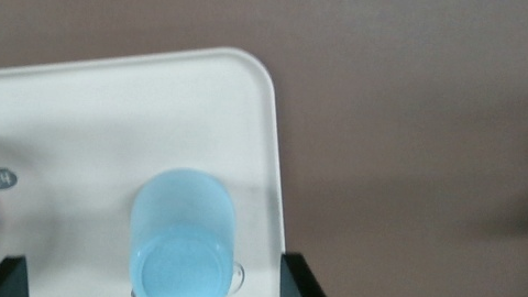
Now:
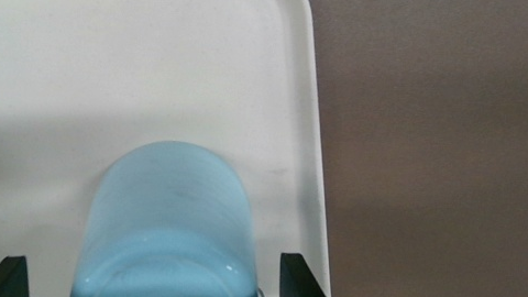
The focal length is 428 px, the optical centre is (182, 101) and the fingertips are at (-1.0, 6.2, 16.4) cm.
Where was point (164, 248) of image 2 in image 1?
[180, 230]
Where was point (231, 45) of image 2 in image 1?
[223, 107]
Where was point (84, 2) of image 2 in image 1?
[128, 81]
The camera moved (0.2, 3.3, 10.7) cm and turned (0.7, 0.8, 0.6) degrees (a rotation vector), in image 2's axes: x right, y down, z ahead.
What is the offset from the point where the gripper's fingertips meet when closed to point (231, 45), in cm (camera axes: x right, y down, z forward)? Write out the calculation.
In image 1: (223, 107)
Lens distortion: small
With the camera's turn undone = (223, 107) rotated by (-0.7, -0.8, -0.6) degrees = (217, 112)
Shift in y = 112 - 45 = 67 px
Pixels from centre = 112 - 101 = 11 px
Depth = (focal length * move down - pixels from centre * move ahead) / shift = (428 * 3.3 - 11 * 10.7) / 67 = (1412.4 - 117.7) / 67 = 1294.7 / 67 = 19.3 cm
Right of the camera = (x - centre x) * depth / focal length = (231 - 182) * 19.3 / 428 = 2.2 cm
Down from the camera = (y - centre y) * depth / focal length = (45 - 101) * 19.3 / 428 = -2.5 cm
From the fingertips = (right, down, depth) - fingertips = (2.2, -2.5, 19.3) - (-1.0, 6.2, 16.4) = (3.2, -8.7, 2.9) cm
If I closed now, would that point be between the fingertips? no
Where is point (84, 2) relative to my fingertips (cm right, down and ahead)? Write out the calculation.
In image 1: (128, 81)
Lens distortion: small
With the camera's turn undone = (128, 81) rotated by (-0.7, -0.8, -0.6) degrees = (122, 87)
Shift in y = 87 - 2 = 85 px
Pixels from centre = 87 - 101 = -14 px
Depth = (focal length * move down - pixels from centre * move ahead) / shift = (428 * 3.3 - (-14) * 10.7) / 85 = (1412.4 - (-149.8)) / 85 = 1562.2 / 85 = 18.4 cm
Right of the camera = (x - centre x) * depth / focal length = (84 - 182) * 18.4 / 428 = -4.2 cm
Down from the camera = (y - centre y) * depth / focal length = (2 - 101) * 18.4 / 428 = -4.3 cm
From the fingertips = (right, down, depth) - fingertips = (-4.2, -4.3, 18.4) - (-1.0, 6.2, 16.4) = (-3.2, -10.5, 2.0) cm
If I closed now, would that point be between the fingertips? no
